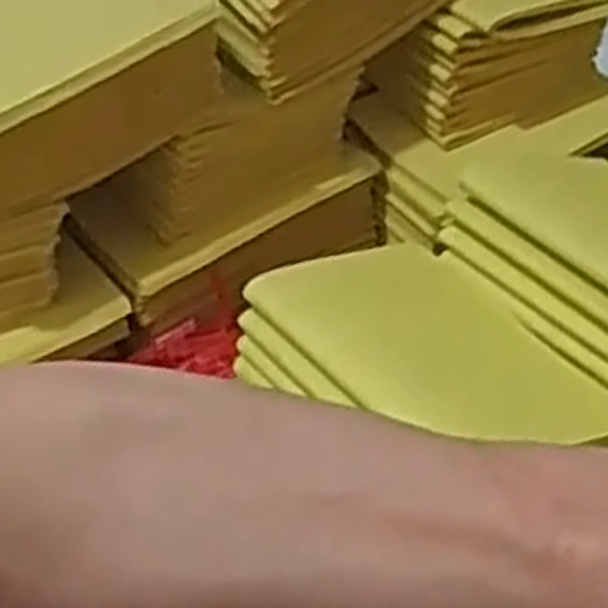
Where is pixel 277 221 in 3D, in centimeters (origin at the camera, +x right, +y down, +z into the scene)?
(-1.5, -4.7, 65.8)

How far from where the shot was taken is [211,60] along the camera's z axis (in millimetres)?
573

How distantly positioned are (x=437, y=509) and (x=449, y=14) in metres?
0.426

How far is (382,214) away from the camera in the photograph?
719mm

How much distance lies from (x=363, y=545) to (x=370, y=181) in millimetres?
427

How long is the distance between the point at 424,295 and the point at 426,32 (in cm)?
15.7

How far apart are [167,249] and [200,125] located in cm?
7.5

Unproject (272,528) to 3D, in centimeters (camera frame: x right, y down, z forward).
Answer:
(-0.8, 5.6, 29.5)

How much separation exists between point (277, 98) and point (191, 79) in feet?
0.211

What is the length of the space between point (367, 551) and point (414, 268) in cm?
33.8

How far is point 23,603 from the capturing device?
0.301 metres

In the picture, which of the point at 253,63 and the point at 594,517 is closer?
the point at 594,517

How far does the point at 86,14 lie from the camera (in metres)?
0.654

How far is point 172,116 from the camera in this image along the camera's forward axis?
23.00 inches

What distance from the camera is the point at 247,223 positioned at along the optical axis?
2.127ft

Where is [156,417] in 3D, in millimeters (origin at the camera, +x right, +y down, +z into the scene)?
(-38, 29, 304)

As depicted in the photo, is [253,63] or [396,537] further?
[253,63]

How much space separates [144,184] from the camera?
60.6 cm

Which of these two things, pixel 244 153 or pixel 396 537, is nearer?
pixel 396 537

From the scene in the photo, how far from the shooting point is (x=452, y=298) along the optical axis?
2.039ft

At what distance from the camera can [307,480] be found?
0.988 ft
